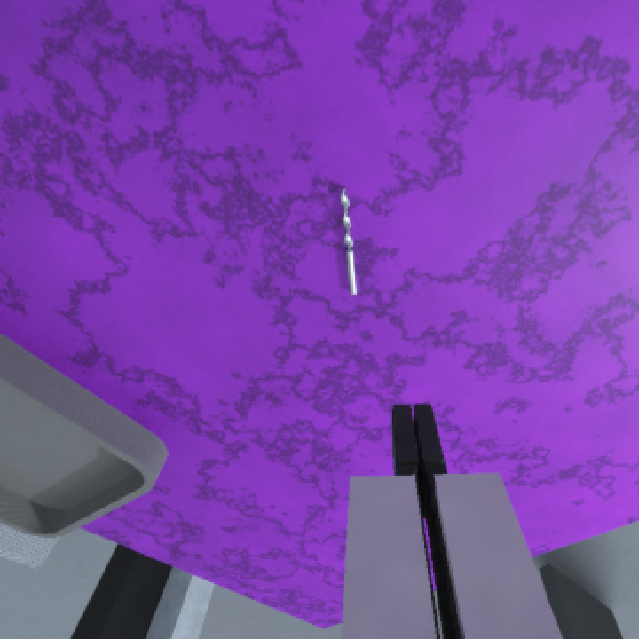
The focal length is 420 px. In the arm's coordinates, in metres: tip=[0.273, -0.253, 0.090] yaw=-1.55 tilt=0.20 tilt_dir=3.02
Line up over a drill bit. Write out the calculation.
Drill bit: at (348, 242)
Spot straight below the gripper: (398, 262)
Error right in the picture ≈ -0.025 m
Error up in the picture ≈ 0.014 m
Picture right, in the arm's axes = (cos(yaw), sin(yaw)) = (cos(-1.55), sin(-1.55)) = (0.021, -1.000)
Picture up, in the arm's axes = (-sin(yaw), cos(yaw)) = (1.000, 0.021)
Move = error right * picture right + error up * picture up = -0.025 * (0.021, -1.000) + 0.014 * (1.000, 0.021) = (0.013, 0.025) m
New position = tip + move = (0.273, -0.253) + (0.013, 0.025) = (0.286, -0.228) m
Length of the move = sqrt(0.013^2 + 0.025^2) = 0.028 m
Lined up already (within 0.02 m)? 0.028 >= 0.02, so no
